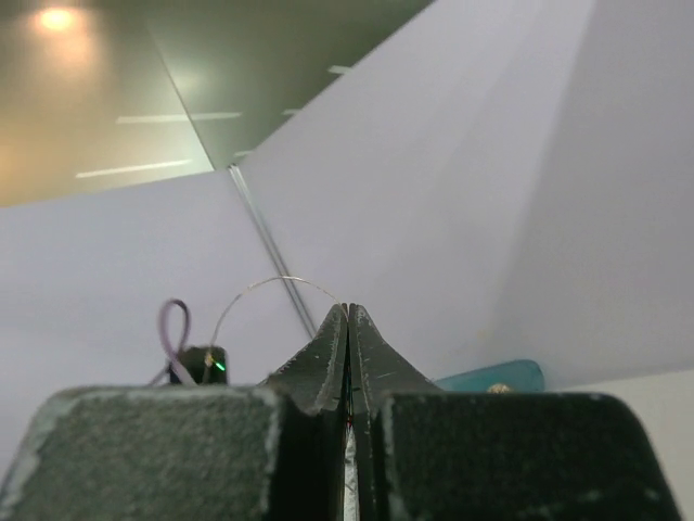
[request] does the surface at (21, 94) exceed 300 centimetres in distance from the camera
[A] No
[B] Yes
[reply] A
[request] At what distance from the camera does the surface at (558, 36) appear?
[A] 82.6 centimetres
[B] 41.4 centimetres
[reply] A
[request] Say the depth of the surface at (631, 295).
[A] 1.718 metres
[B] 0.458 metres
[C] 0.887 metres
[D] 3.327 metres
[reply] C
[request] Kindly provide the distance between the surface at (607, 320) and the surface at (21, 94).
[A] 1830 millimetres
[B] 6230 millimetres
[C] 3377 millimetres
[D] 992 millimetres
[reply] A
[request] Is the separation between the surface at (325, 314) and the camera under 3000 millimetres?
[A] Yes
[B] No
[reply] A
